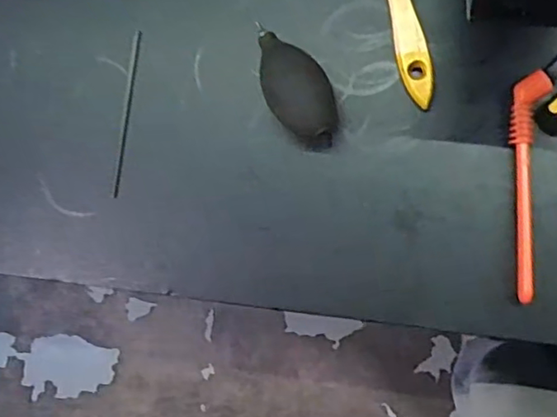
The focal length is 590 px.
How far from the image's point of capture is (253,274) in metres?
0.412

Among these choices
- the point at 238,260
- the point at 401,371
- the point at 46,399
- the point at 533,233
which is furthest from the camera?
the point at 46,399

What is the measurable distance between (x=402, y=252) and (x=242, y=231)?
4.43 inches

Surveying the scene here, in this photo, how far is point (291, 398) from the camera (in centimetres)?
138.0

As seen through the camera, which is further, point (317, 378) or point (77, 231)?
point (317, 378)

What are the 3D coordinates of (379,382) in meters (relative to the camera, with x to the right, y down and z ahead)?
(0.225, 0.389, 1.316)

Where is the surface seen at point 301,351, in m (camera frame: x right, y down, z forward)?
(0.053, 0.327, 1.358)

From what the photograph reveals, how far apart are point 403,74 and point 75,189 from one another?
0.244 meters

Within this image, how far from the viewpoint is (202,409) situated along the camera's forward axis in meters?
1.391

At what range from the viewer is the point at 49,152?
0.433 m

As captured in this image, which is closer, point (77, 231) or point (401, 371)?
point (77, 231)

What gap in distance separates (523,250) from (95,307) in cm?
122.8

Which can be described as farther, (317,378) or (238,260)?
(317,378)

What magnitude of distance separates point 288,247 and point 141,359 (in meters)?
1.169

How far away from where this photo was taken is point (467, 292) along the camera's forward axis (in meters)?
0.382

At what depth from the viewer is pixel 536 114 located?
37.1 centimetres

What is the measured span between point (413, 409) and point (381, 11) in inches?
43.96

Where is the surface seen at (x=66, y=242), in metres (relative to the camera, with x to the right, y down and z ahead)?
(-0.157, 0.025, 0.448)

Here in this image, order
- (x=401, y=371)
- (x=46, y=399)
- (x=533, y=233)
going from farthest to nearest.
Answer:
(x=46, y=399)
(x=401, y=371)
(x=533, y=233)

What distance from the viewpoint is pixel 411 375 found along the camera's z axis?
1.296m

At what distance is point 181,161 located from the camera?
42.8 cm

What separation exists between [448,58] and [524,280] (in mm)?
152

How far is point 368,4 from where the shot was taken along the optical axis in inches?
15.45
